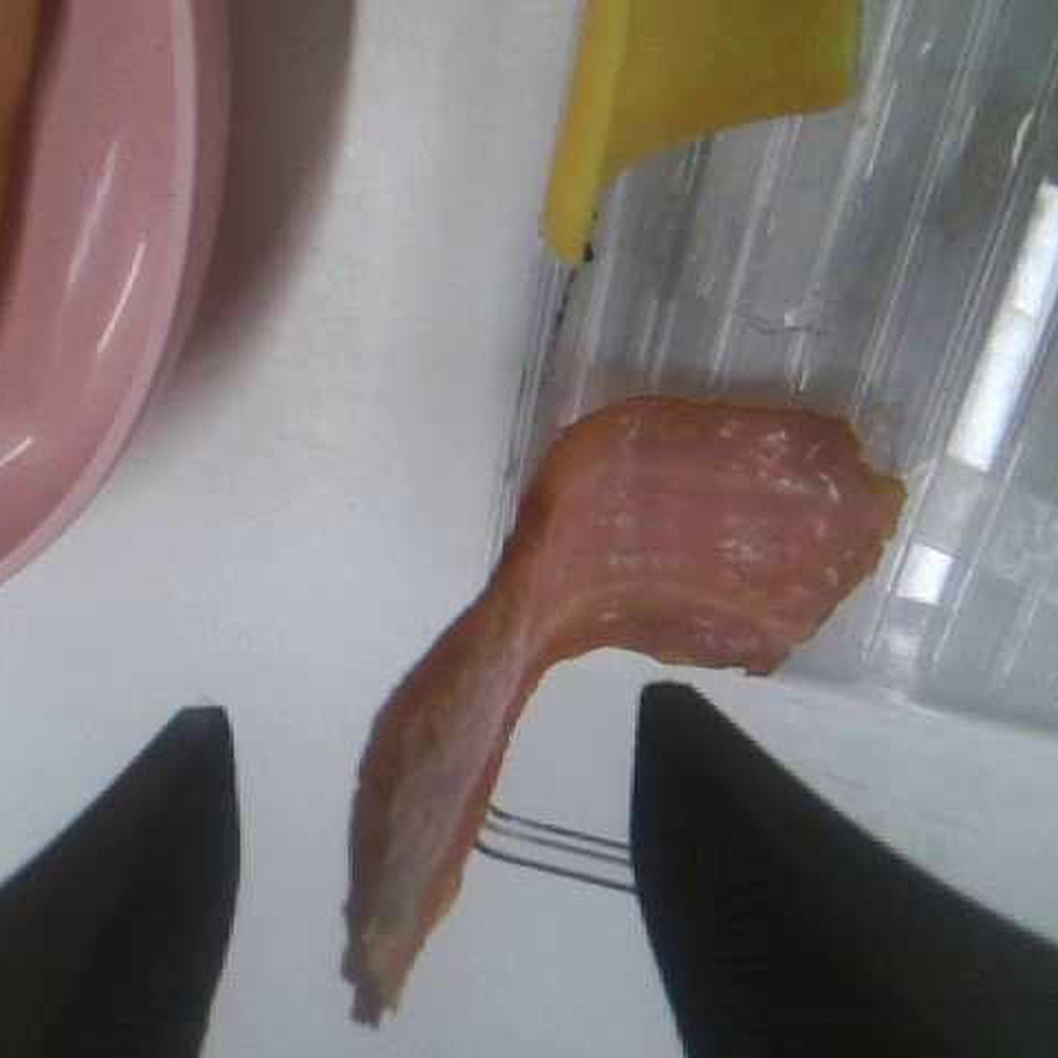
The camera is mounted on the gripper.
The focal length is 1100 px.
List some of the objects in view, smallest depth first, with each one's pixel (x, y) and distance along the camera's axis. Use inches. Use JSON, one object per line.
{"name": "yellow plastic object", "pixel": [649, 76], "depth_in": 4.6}
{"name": "bacon strip", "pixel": [668, 530], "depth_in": 6.9}

